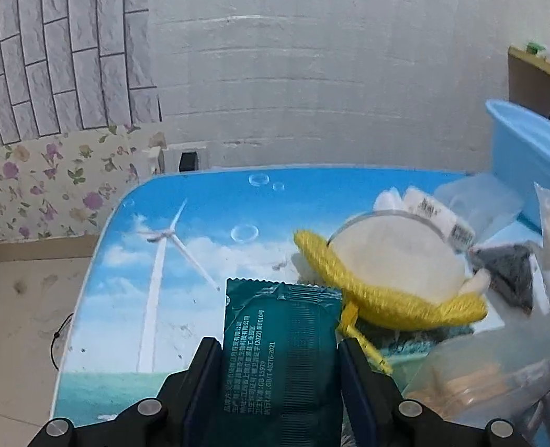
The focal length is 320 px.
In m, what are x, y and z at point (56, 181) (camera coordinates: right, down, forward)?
(-0.636, -0.143, 0.778)

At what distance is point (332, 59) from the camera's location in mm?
658

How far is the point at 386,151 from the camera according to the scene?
82.0 cm

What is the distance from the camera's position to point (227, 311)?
127 mm

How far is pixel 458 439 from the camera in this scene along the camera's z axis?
59mm

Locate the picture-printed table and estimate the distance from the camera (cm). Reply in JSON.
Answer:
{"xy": [150, 290], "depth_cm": 20.3}

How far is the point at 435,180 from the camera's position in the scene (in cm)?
33.2

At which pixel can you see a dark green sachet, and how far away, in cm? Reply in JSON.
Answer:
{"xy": [276, 384], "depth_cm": 10.3}

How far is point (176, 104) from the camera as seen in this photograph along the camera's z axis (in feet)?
2.294

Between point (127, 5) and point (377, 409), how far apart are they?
2.553 ft

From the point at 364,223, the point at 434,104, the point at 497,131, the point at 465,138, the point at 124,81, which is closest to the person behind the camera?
the point at 364,223

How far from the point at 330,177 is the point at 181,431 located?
0.287 metres

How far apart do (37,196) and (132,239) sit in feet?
2.749

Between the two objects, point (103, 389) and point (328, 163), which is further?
point (328, 163)

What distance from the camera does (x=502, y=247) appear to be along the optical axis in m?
0.202

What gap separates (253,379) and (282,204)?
0.629 ft

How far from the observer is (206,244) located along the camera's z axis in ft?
0.785

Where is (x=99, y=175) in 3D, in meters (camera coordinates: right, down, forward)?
(-0.484, -0.145, 0.791)

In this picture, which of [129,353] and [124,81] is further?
[124,81]
